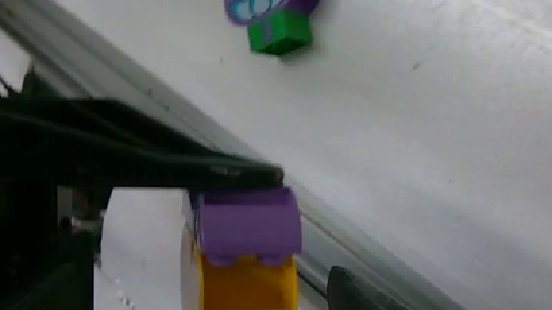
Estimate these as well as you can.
Find the true width of the green brick seen at (280, 33). Reply in plain English. -> Just about 4 centimetres.
Depth to the green brick seen at (280, 33), please. Reply in plain English. -> Its depth is about 35 centimetres.
